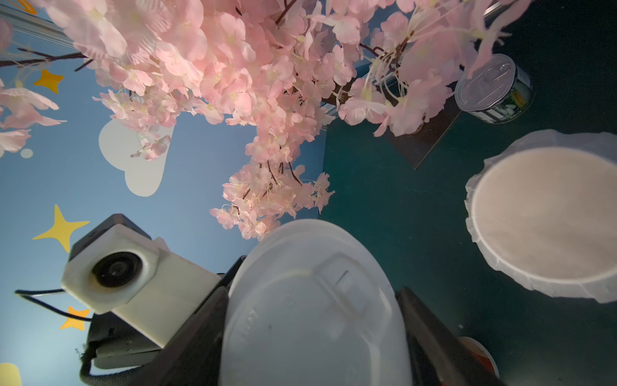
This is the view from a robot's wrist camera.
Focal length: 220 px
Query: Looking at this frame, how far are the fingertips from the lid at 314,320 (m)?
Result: About 0.014 m.
